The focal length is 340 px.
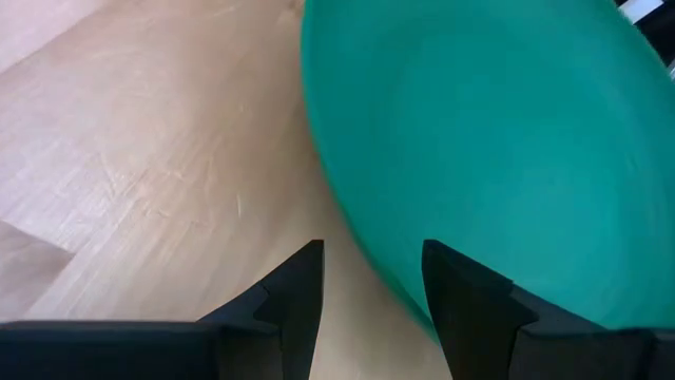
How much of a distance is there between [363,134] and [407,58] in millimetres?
52

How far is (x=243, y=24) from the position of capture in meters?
0.151

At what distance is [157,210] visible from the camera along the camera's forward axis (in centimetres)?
10.6

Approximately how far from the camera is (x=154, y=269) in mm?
99

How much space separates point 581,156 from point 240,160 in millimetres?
183

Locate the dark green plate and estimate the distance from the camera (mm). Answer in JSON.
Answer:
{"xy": [496, 137], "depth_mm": 174}

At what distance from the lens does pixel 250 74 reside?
142mm

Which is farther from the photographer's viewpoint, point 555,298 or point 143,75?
point 555,298

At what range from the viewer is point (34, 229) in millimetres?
90

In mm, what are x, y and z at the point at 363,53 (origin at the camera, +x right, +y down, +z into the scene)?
(10, -64, 156)

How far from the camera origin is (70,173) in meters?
0.098

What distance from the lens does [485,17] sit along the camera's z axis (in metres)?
0.193

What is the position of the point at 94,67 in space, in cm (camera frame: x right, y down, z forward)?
(-8.3, -4.2, 11.3)

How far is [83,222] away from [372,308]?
0.097 m

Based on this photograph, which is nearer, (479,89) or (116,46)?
(116,46)

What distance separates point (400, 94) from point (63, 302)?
0.144m

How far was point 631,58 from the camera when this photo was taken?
205 mm

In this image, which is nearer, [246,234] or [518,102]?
[246,234]
